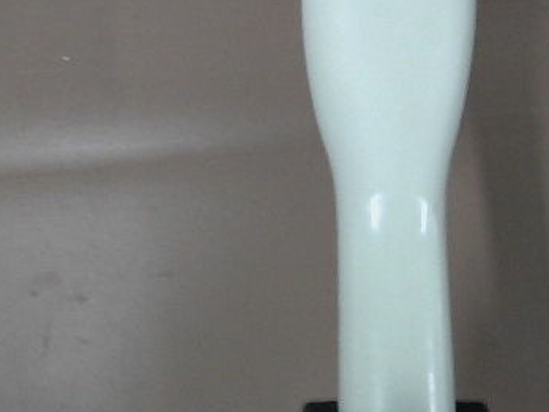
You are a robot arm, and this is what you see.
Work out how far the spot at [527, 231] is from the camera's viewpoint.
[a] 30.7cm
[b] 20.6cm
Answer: a
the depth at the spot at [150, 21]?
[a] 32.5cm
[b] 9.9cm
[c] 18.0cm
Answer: a
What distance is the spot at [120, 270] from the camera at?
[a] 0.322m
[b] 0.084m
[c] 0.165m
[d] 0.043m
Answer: a
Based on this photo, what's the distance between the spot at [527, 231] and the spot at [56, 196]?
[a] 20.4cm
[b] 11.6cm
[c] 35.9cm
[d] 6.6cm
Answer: a
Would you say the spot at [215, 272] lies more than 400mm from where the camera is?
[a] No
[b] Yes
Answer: a
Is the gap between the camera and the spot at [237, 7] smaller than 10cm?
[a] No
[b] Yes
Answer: a
